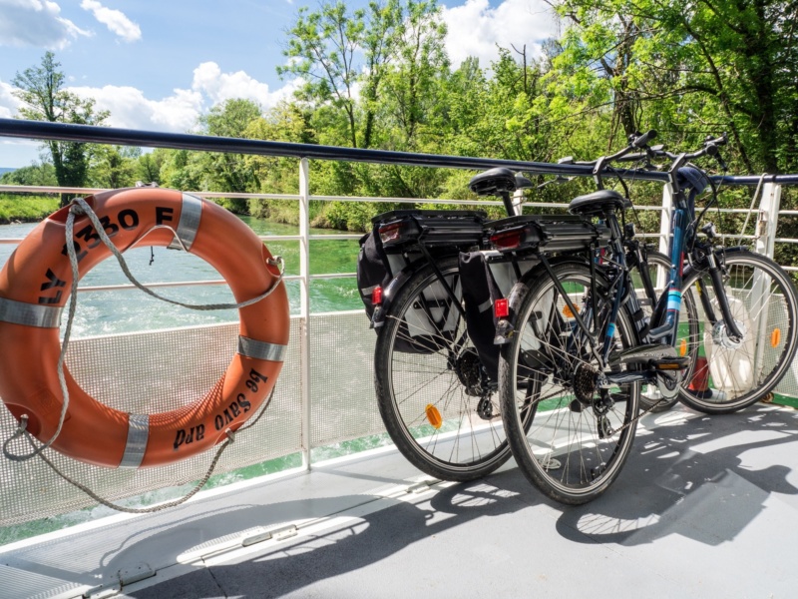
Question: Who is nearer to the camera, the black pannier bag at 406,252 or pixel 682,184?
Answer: the black pannier bag at 406,252

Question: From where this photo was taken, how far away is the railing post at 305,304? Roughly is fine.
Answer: 2.4 m

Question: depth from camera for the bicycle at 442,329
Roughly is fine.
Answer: 2.3 m

